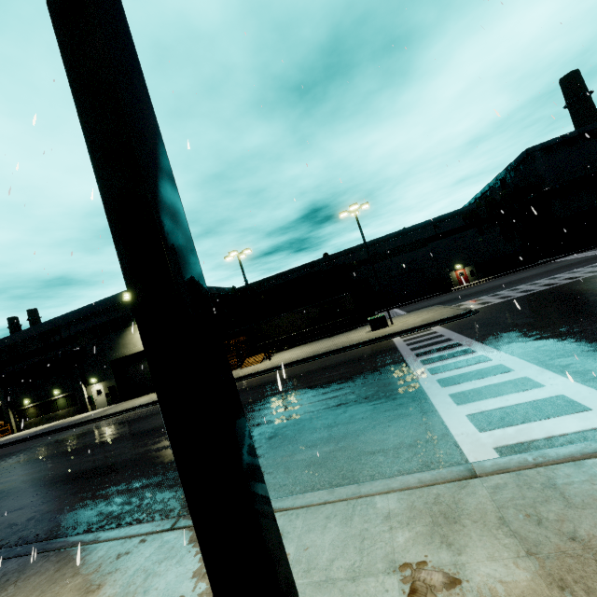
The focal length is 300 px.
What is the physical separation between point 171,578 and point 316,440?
162 inches

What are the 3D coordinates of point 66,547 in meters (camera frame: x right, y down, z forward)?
(-4.37, 4.68, 5.62)

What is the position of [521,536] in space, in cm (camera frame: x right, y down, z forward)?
(228, 243, 305)

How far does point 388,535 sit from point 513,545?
4.21 ft

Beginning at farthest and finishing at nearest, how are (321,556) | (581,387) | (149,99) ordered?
1. (581,387)
2. (321,556)
3. (149,99)

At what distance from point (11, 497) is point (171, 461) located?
6.94 meters

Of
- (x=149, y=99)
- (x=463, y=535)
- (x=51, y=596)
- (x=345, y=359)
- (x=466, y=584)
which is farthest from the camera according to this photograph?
(x=345, y=359)

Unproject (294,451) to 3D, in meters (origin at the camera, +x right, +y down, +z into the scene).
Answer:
(-0.10, 3.74, 7.32)

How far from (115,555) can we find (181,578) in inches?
72.4

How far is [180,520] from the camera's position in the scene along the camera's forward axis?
530 cm

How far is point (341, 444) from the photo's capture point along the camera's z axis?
687 centimetres

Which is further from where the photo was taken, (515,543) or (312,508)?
(312,508)

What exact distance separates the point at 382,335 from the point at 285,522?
1627 centimetres

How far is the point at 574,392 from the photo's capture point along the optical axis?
5.96 meters

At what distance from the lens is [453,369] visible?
9.52m

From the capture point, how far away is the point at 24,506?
9.42 metres

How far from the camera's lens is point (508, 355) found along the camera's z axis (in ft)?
30.2

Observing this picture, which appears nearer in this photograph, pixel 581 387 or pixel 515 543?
pixel 515 543

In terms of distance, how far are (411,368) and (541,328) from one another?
494cm

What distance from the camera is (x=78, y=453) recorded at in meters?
14.5

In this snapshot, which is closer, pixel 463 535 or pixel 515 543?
pixel 515 543

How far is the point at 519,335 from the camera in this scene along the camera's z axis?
1101 centimetres

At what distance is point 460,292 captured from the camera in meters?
36.7
